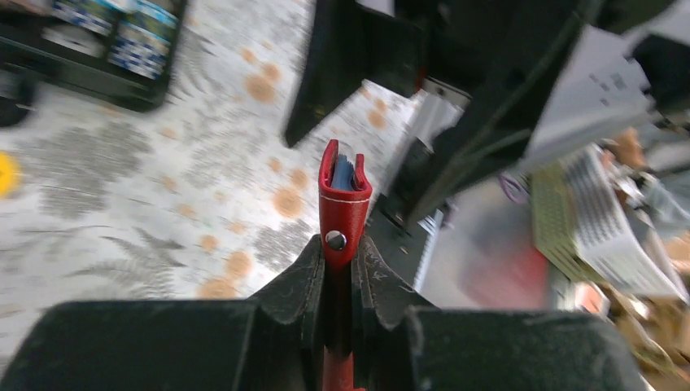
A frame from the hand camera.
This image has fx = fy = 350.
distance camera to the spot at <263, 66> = 51 cm
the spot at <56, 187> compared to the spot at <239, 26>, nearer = the spot at <56, 187>
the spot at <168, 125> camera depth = 40 cm
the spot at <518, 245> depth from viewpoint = 77 cm
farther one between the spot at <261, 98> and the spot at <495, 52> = the spot at <261, 98>
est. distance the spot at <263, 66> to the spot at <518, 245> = 64 cm
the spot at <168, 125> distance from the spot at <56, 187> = 13 cm
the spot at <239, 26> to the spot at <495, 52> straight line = 45 cm
